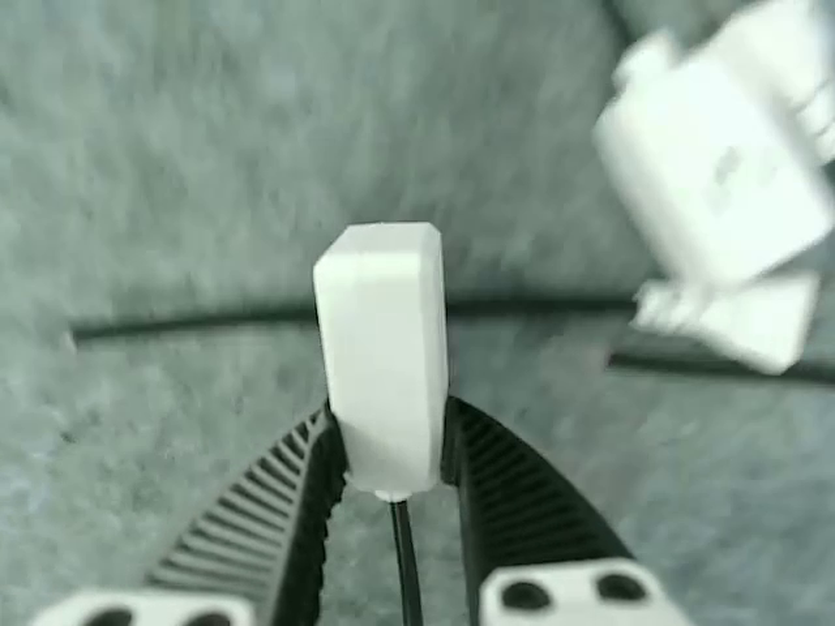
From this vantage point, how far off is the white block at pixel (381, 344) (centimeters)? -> It's roughly 10.8 centimeters from the lens.
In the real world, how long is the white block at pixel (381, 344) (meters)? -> Probably 0.058 meters.
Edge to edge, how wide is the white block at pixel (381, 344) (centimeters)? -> That'd be about 2.4 centimeters.
